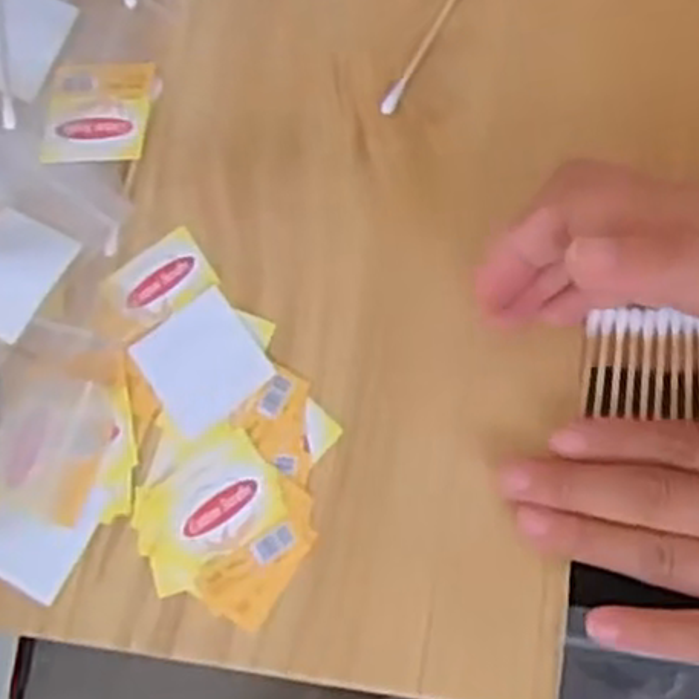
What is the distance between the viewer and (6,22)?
0.434m

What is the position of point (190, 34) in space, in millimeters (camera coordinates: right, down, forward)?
(-62, -125, 428)

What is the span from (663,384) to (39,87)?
10.37 inches

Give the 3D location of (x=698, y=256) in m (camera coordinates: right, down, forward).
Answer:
(0.094, -0.025, 0.285)

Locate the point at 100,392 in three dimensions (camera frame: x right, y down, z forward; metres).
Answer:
(-0.088, 0.014, 0.404)

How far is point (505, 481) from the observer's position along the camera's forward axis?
0.354 m

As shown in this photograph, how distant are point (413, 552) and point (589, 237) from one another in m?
0.124

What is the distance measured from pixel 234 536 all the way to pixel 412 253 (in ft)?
0.376

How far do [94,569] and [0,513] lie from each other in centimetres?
4.0

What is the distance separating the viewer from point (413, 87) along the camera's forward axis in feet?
1.311

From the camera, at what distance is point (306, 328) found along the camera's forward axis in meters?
0.392

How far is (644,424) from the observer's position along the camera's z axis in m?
0.345

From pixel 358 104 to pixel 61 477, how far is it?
17.2 centimetres

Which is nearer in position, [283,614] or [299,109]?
[283,614]

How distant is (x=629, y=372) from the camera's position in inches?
14.19

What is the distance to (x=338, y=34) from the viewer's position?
0.414 m

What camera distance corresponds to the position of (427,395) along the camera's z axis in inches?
14.84

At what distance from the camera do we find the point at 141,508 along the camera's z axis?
393 mm

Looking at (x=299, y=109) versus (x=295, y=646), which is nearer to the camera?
(x=295, y=646)

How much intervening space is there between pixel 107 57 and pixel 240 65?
2.06 inches
